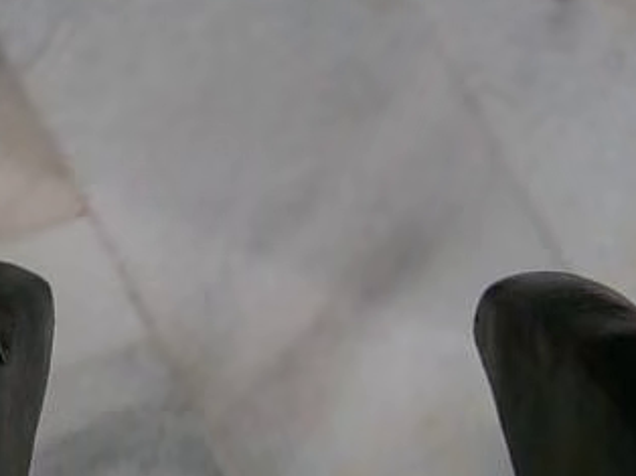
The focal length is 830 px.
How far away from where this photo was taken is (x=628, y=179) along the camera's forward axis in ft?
2.345

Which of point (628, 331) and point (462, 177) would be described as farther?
point (462, 177)

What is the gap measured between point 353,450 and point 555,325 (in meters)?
0.576

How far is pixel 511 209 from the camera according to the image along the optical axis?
69.5 centimetres

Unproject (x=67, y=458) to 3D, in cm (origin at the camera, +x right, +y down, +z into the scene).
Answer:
(-19.2, 17.0, 61.0)

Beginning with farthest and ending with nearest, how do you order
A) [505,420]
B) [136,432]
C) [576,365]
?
[136,432] → [505,420] → [576,365]

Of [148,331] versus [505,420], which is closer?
[505,420]

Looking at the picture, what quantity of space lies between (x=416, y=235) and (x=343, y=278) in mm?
70

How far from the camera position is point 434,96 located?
0.704 m

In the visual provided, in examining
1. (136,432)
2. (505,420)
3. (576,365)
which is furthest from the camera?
(136,432)

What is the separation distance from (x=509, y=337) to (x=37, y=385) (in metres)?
0.054

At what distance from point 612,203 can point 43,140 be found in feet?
1.539

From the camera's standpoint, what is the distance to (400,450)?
0.644 meters

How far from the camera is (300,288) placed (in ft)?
2.162

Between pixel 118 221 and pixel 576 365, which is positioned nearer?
pixel 576 365

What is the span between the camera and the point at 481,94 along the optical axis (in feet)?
2.332

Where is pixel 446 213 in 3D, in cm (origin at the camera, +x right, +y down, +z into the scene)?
(10.2, -1.9, 68.7)

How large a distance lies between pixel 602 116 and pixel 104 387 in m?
0.468

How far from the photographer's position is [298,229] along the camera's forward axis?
66.7 cm

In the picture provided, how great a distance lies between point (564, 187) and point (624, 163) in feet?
0.187

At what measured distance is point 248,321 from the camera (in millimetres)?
648

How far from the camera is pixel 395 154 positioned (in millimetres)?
690

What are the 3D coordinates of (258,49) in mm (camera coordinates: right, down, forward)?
(-51, -157, 690)
